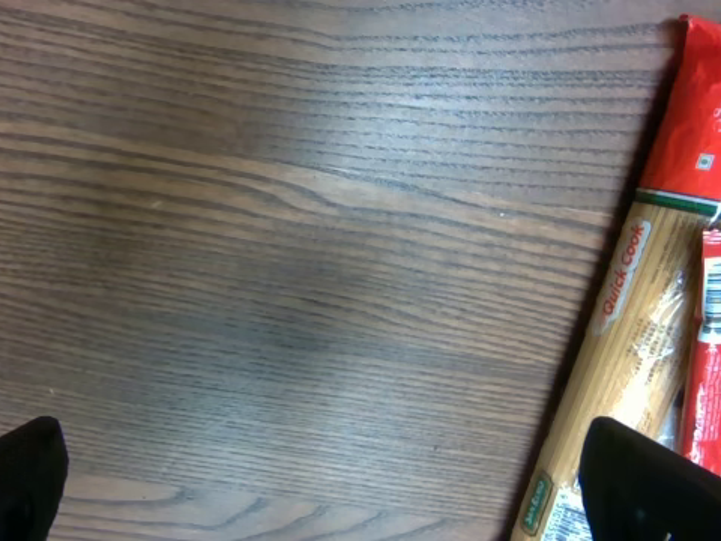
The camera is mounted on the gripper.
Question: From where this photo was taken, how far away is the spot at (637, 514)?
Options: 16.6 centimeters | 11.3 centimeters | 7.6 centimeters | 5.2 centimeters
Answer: 7.6 centimeters

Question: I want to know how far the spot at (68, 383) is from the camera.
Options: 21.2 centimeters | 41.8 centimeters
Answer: 21.2 centimeters

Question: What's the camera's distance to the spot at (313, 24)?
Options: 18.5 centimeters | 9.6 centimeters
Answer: 18.5 centimeters

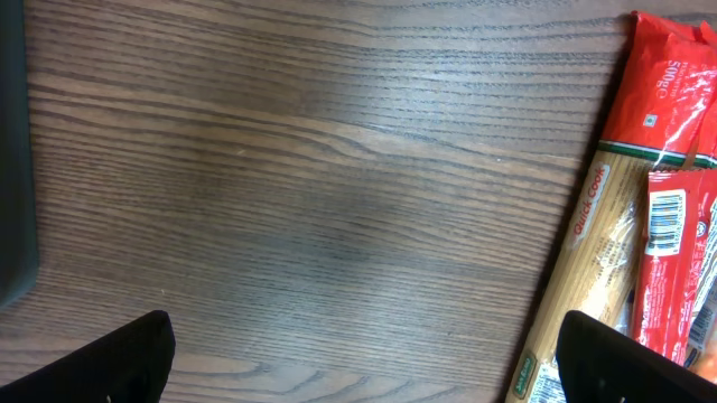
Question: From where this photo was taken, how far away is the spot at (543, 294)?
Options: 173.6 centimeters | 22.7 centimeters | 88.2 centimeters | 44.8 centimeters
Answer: 22.7 centimeters

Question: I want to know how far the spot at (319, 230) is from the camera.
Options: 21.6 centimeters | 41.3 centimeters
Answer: 21.6 centimeters

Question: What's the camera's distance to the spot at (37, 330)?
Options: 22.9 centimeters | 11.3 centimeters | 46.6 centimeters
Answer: 22.9 centimeters

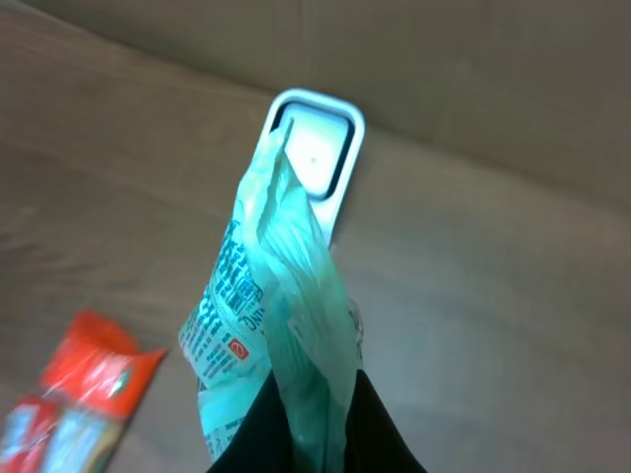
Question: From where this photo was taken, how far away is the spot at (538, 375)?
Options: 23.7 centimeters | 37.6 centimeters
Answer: 37.6 centimeters

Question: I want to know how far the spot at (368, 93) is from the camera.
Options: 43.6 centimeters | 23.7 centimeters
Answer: 43.6 centimeters

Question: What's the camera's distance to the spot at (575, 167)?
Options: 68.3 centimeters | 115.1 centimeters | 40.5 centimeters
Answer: 40.5 centimeters

